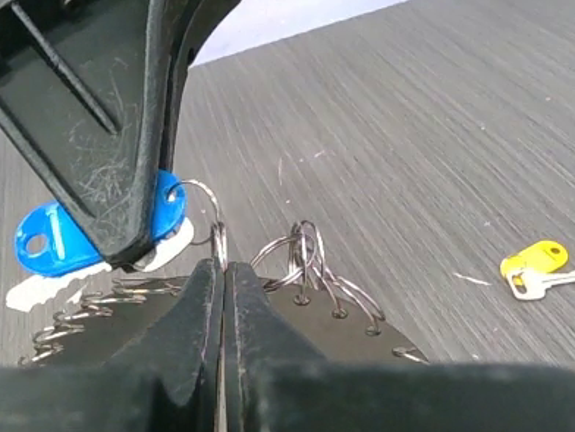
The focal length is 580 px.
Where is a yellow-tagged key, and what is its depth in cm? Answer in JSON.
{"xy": [544, 256], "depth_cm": 39.0}
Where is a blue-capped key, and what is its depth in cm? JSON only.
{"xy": [62, 252], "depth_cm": 15.3}
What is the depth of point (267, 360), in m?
0.083
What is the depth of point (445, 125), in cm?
52.4
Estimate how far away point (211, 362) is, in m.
0.084
